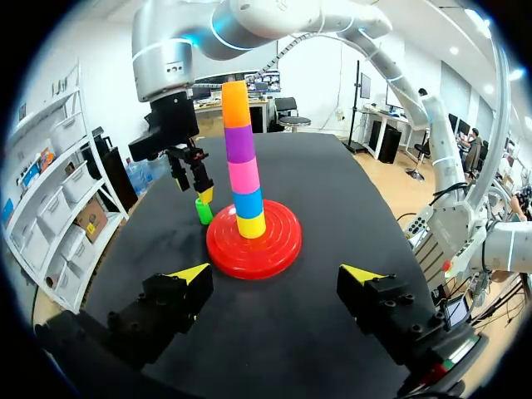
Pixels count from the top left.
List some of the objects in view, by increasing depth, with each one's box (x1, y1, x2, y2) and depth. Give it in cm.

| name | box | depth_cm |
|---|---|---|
| red round base | [207, 200, 302, 279] | 25.8 |
| green cylinder | [195, 199, 214, 225] | 32.7 |
| computer monitor | [386, 86, 402, 108] | 152.0 |
| computer monitor | [360, 73, 371, 99] | 160.9 |
| black office chair | [275, 97, 312, 133] | 189.6 |
| computer monitor | [244, 71, 281, 92] | 221.5 |
| computer monitor | [192, 87, 211, 101] | 226.2 |

